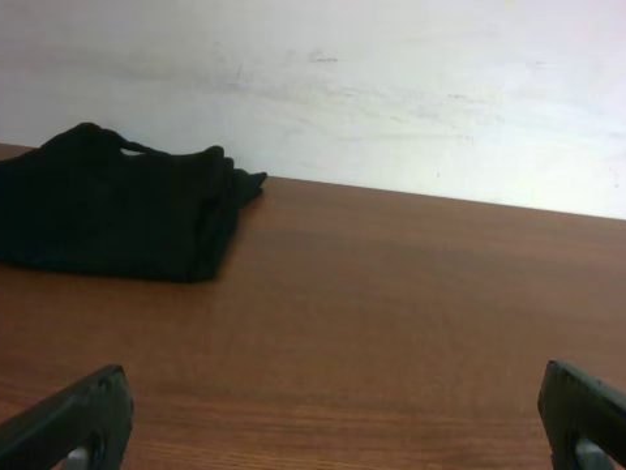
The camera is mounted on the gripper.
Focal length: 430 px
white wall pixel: (444,90)
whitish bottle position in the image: whitish bottle not found
